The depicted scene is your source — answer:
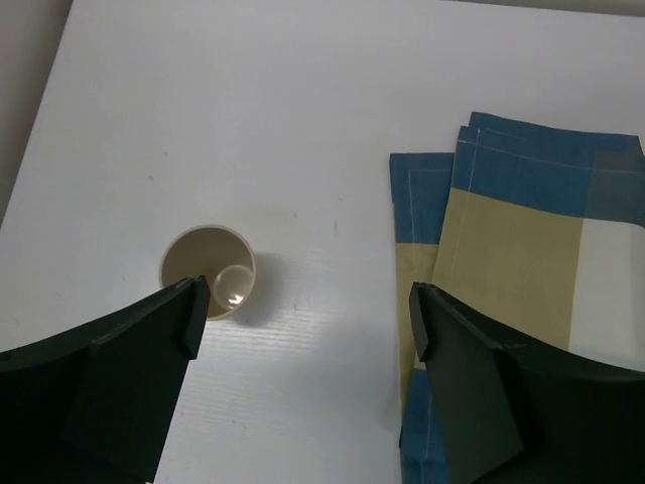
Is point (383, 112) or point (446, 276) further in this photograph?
point (383, 112)

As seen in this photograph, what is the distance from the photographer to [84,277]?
41.7 centimetres

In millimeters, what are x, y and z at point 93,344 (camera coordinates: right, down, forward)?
(-50, 22, 86)

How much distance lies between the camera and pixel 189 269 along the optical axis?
1.192 feet

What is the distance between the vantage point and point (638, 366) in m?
0.386

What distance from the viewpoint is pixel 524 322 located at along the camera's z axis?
0.397 m

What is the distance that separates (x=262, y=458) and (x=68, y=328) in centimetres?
23.9

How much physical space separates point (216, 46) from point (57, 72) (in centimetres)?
19.5

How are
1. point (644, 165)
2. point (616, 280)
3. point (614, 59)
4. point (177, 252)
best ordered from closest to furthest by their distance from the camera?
point (177, 252) < point (616, 280) < point (644, 165) < point (614, 59)

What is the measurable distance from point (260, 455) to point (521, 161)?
412 millimetres

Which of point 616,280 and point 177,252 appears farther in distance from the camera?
point 616,280

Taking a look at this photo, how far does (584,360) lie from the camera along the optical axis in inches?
3.08

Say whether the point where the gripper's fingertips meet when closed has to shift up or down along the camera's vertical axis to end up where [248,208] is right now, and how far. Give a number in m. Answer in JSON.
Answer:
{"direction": "up", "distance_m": 0.058}

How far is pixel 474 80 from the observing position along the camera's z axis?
468 mm

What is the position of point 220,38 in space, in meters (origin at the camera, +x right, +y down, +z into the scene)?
(-0.127, -0.256, 0.486)

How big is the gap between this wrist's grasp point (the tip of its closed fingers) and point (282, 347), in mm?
265

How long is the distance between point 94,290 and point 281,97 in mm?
298

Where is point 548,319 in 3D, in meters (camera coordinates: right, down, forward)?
(0.228, 0.074, 0.396)

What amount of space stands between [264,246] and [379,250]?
122 millimetres

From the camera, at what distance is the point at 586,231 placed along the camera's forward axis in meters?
0.417

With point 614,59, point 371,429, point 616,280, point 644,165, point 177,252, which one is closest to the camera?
point 177,252

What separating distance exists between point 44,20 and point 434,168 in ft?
1.679

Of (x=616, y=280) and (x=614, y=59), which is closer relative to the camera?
(x=616, y=280)

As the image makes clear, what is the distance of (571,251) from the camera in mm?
413

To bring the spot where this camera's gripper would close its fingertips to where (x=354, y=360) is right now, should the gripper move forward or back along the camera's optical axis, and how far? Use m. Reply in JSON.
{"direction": "forward", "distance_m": 0.245}

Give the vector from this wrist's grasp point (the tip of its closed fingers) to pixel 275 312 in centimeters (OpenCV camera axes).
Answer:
(-4.2, 5.1, 25.7)

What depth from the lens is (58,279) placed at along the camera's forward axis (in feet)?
1.369
